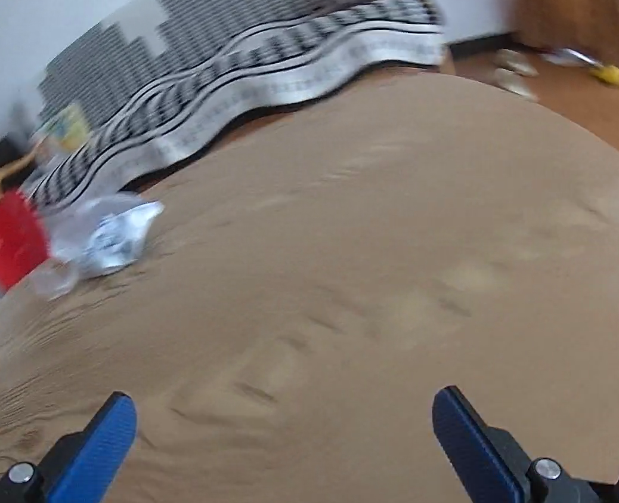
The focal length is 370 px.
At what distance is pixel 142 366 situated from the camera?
0.816ft

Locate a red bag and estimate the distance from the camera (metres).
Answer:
[12, 243], 0.959 metres

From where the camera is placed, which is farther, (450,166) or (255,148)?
(255,148)

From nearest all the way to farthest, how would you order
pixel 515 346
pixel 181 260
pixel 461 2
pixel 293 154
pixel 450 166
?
pixel 515 346 < pixel 450 166 < pixel 181 260 < pixel 293 154 < pixel 461 2

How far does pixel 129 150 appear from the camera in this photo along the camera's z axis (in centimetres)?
97.6

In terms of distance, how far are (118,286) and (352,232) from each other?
250 millimetres

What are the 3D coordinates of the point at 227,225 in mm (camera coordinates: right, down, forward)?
(-78, -25, 344)

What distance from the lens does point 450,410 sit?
0.09m

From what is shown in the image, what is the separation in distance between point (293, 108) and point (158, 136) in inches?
15.57

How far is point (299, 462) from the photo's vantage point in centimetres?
15.9

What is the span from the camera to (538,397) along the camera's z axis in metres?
0.14

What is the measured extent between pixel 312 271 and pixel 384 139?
0.18 meters

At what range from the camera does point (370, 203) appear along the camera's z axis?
28.6cm

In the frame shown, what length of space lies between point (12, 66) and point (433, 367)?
2.16 metres

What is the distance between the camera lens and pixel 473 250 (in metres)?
0.21

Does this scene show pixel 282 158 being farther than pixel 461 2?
No

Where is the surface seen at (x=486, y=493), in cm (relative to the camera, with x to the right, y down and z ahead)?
(4.4, 5.6, 6.6)

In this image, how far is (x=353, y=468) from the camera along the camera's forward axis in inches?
5.84
